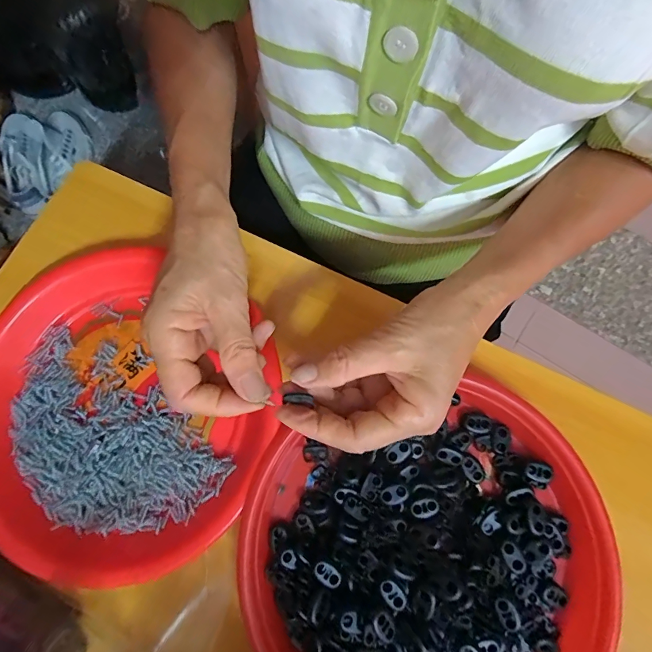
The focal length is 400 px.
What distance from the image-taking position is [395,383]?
230 mm

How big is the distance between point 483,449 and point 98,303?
32.2cm

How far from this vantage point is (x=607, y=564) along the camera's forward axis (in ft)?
0.913

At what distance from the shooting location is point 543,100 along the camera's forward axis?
180 mm

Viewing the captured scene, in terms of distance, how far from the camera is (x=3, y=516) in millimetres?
281

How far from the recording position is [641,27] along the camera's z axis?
15.0 cm

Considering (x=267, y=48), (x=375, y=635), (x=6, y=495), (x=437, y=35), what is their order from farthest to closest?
(x=6, y=495), (x=375, y=635), (x=267, y=48), (x=437, y=35)

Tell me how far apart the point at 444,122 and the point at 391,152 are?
0.169ft

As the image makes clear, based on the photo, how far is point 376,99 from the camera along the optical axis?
8.95 inches

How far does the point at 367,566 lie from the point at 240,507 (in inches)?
3.55

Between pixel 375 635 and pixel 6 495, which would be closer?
pixel 375 635

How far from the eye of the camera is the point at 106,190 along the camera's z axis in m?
0.351

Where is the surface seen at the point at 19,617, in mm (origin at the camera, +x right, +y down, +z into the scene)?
(-202, 191, 271)

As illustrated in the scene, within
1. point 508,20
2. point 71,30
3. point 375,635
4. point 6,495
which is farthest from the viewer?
point 71,30

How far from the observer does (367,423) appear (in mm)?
226

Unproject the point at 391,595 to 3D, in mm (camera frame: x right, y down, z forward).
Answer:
(40, 167, 264)

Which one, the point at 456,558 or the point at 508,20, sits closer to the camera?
the point at 508,20

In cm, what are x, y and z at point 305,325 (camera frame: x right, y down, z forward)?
(-1.7, -0.1, 32.6)

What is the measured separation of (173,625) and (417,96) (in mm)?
377

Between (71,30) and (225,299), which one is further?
(71,30)

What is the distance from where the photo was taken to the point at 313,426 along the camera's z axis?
22.7 centimetres

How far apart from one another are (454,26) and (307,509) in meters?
0.300

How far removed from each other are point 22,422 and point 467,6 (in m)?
0.384
